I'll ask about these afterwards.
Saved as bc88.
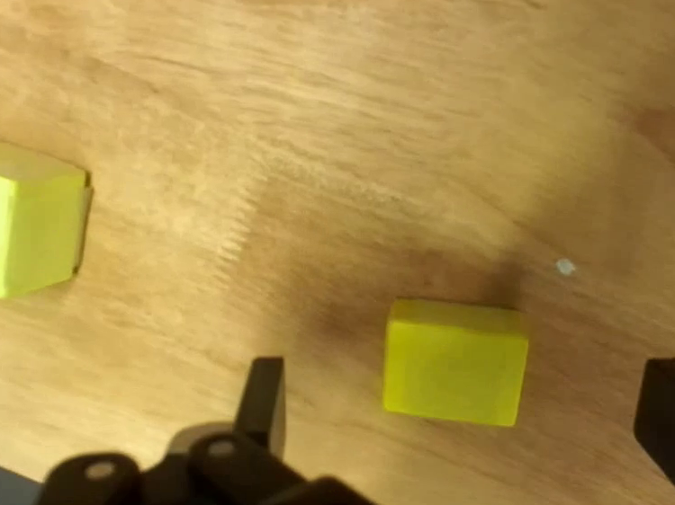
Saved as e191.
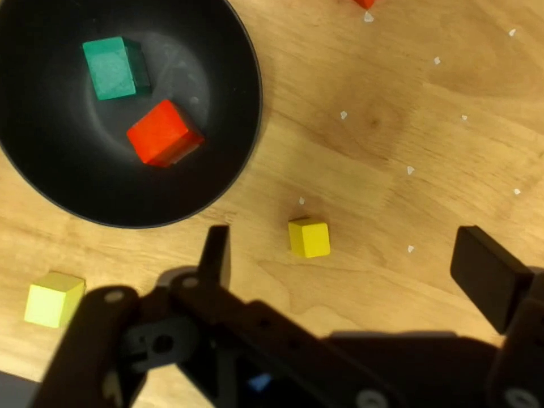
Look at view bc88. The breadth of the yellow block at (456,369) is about 1.5 inches.
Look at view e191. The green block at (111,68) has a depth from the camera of 10.7 inches.
